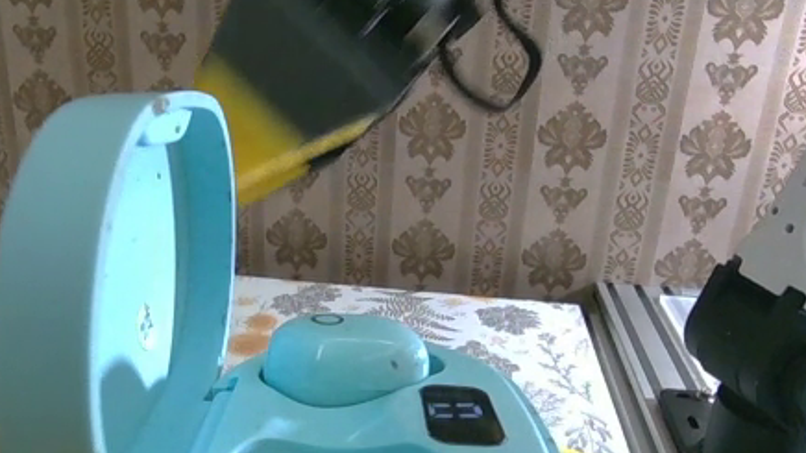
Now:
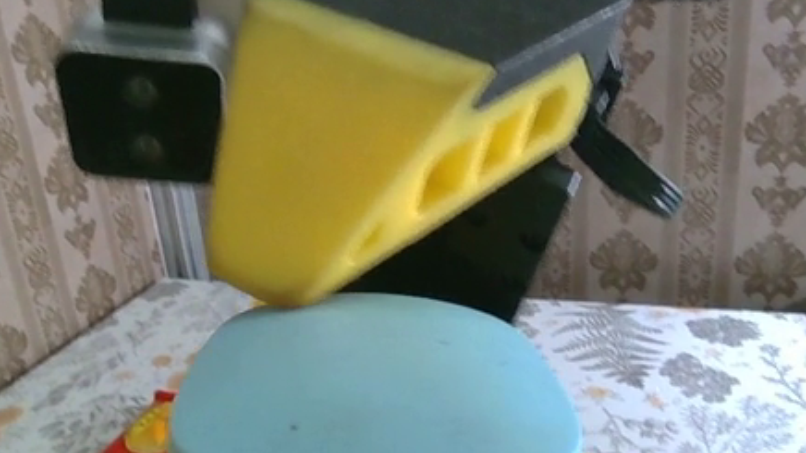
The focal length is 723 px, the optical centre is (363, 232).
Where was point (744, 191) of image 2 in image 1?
[534, 189]
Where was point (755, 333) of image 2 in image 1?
[535, 322]
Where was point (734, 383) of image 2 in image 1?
[515, 369]
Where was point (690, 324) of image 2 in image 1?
[480, 312]
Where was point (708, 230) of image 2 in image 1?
[501, 223]
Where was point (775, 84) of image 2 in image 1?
[566, 91]
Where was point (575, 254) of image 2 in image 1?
[379, 240]
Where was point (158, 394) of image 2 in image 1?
out of view
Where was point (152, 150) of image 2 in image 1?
moved
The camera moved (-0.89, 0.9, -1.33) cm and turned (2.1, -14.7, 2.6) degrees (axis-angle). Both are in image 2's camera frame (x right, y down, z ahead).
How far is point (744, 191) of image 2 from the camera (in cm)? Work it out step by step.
Same point in image 1: (534, 189)
Lens distortion: small
With the camera's turn undone = (534, 189) rotated by (-2.1, 14.7, -2.6) degrees = (745, 200)
Disparity in y = 200 − 191 = 9 px, too small to triangulate
Depth by eye ≈ 69.3 cm
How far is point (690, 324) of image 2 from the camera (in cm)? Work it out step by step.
Same point in image 1: (480, 312)
Lens distortion: small
With the camera's turn undone = (480, 312) rotated by (-2.1, 14.7, -2.6) degrees = (689, 336)
Disparity in y = 336 − 324 = 12 px
Pixels from centre = 336 − 232 = 104 px
Depth = (focal length × move down − pixels from centre × move ahead) ÷ disparity = (723 × 0.9 − 104 × (-1.33)) ÷ 12 = (650.7 − (-138.32)) ÷ 12 = 789.02 ÷ 12 = 65.8 cm
